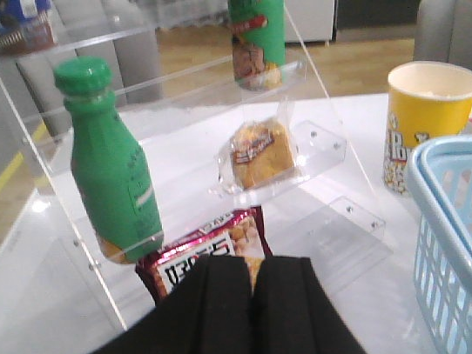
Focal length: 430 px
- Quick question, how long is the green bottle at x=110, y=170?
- Estimated 19.1 cm.
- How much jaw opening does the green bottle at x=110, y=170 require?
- About 6.2 cm across.
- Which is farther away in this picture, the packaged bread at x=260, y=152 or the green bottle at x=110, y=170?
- The packaged bread, by depth.
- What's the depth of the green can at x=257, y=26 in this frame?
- 48.8 cm from the camera.
